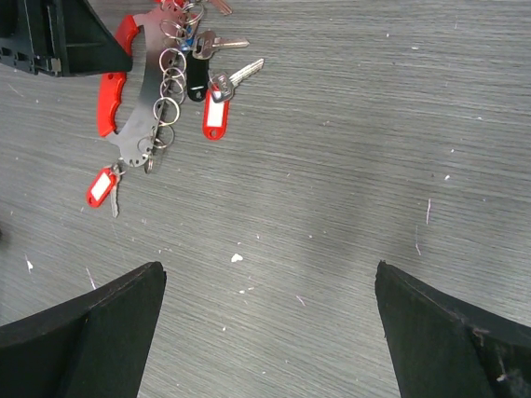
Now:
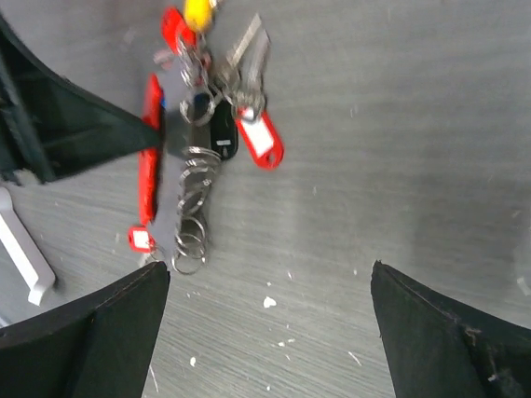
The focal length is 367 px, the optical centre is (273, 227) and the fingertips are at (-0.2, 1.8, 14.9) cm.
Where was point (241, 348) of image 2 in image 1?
[204, 296]
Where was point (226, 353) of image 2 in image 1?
[189, 301]
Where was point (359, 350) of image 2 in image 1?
[304, 295]
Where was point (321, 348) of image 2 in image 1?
[275, 293]
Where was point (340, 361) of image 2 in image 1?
[289, 303]
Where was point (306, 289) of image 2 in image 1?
[269, 248]
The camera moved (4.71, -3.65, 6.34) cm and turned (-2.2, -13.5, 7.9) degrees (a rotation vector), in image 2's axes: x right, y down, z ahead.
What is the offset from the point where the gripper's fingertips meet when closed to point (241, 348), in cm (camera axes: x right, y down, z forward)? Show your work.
Match in image 1: (204, 296)
Lens distortion: small
Corrected for the turn = (204, 296) rotated by (2.2, 13.5, -7.9) degrees = (300, 283)
Disparity in y = 283 - 348 = -65 px
Pixels from centre = 283 - 227 = 56 px
Depth = (focal length * move down - pixels from centre * move ahead) / disparity = (367 * (-3.65) - 56 * 6.34) / (-65) = (-1339.55 - 355.04) / (-65) = -1694.59 / (-65) = 26.1 cm
Right of the camera = (x - centre x) * depth / focal length = (241 - 273) * 26.1 / 367 = -2.3 cm
Down from the camera = (y - centre y) * depth / focal length = (348 - 227) * 26.1 / 367 = 8.6 cm
Offset = (right, down, depth) - fingertips = (-2.3, 8.6, 26.1) - (-0.2, 1.8, 14.9) = (-2.1, 6.8, 11.2) cm
Between the fingers? no
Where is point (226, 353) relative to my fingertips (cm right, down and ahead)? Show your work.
Match in image 1: (189, 301)
Lens distortion: small
Corrected for the turn = (189, 301) rotated by (2.2, 13.5, -7.9) degrees = (287, 290)
Disparity in y = 290 - 353 = -63 px
Pixels from centre = 290 - 227 = 63 px
Depth = (focal length * move down - pixels from centre * move ahead) / disparity = (367 * (-3.65) - 63 * 6.34) / (-63) = (-1339.55 - 399.42) / (-63) = -1738.97 / (-63) = 27.6 cm
Right of the camera = (x - centre x) * depth / focal length = (226 - 273) * 27.6 / 367 = -3.5 cm
Down from the camera = (y - centre y) * depth / focal length = (353 - 227) * 27.6 / 367 = 9.5 cm
Offset = (right, down, depth) - fingertips = (-3.5, 9.5, 27.6) - (-0.2, 1.8, 14.9) = (-3.3, 7.7, 12.7) cm
Between the fingers? no
